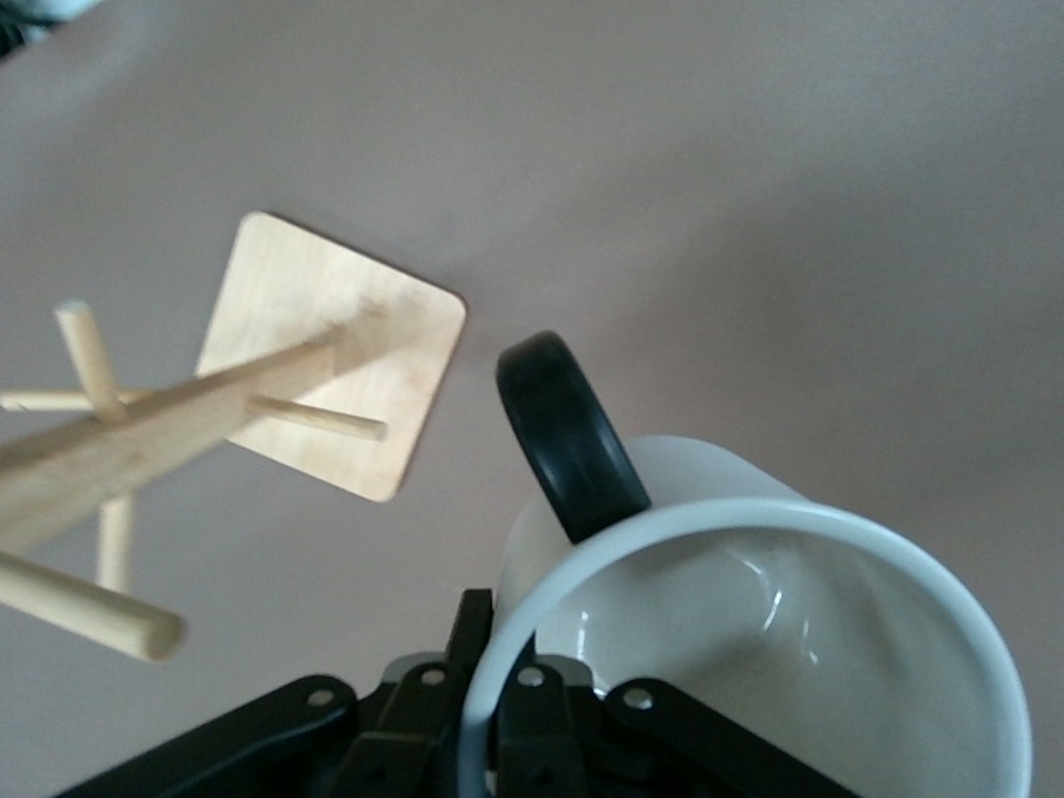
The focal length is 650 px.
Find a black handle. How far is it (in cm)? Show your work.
Location: (577, 458)
Opposite edges: (519, 345), (611, 524)
Size in pixels = sqrt((611 - 519)^2 + (524 - 345)^2) = 201 px
Physical size: about 3.6 cm
Distance from the camera = focal length * physical size / size in pixels = 650 * 3.6 / 201 = 11.6 cm
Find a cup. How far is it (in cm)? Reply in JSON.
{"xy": [773, 602], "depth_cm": 18.7}
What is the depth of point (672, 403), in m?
0.457
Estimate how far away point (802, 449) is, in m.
0.461
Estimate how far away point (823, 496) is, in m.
0.468
